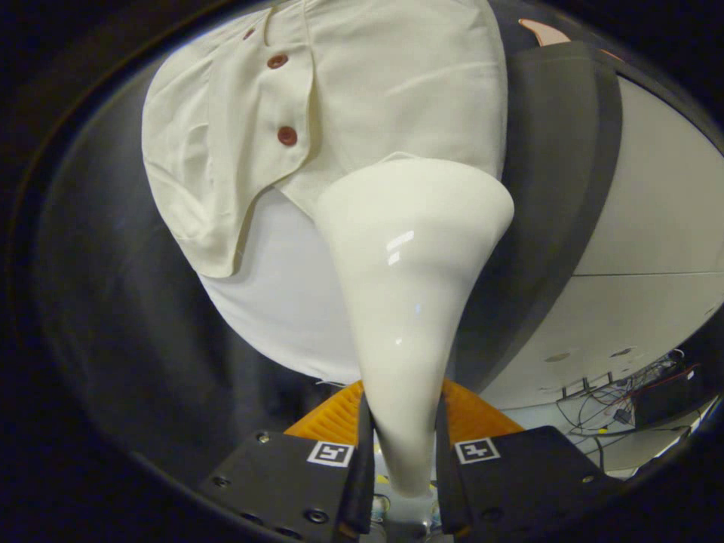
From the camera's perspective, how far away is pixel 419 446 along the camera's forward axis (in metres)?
0.086

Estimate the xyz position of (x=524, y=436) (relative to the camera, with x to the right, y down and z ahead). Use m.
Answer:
(0.052, 0.066, 0.049)

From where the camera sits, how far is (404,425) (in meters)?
0.089

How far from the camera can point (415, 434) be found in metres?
0.088

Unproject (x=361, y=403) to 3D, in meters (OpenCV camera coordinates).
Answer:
(-0.003, 0.075, 0.104)

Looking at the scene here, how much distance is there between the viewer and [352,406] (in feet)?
0.338

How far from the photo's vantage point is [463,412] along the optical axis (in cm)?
8.4

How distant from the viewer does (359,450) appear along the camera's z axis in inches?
2.61

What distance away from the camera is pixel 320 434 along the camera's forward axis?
0.261ft

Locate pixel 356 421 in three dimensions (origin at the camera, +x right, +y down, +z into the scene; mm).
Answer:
(-7, 78, 90)

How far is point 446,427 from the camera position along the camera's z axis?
74 millimetres

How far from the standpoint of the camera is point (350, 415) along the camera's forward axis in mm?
96
